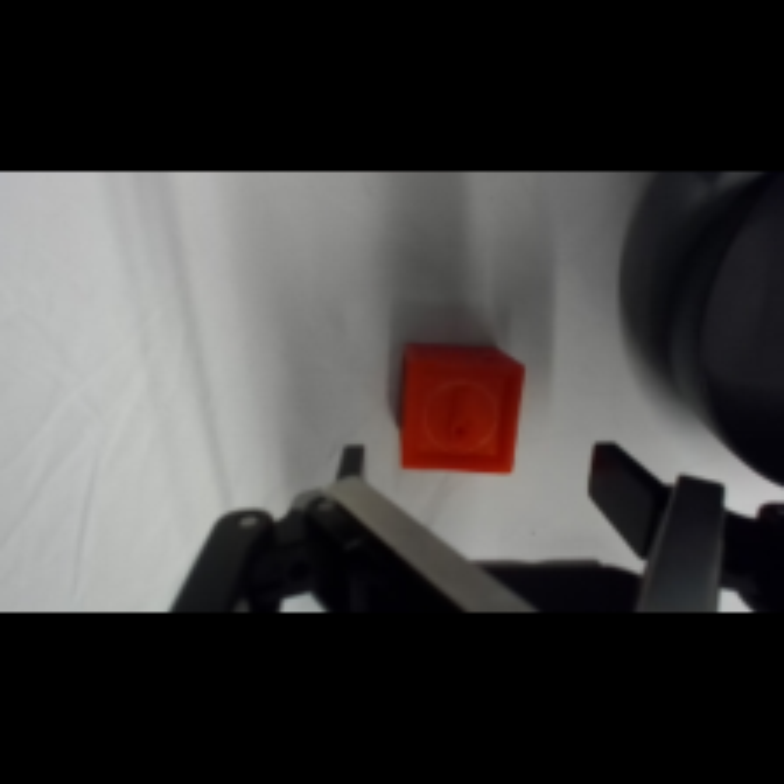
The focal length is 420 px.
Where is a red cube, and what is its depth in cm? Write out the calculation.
Location: (460, 411)
Endpoints: (399, 404), (517, 412)
Size in pixels = √((517 − 399)² + (412 − 404)²) = 118 px
True size ≈ 5.8 cm
Depth = focal length × true size ÷ size in pixels = 420 × 5.8 ÷ 118 = 20.6 cm
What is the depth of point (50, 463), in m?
0.259
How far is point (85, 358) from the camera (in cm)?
24.3
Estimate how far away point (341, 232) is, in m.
0.229
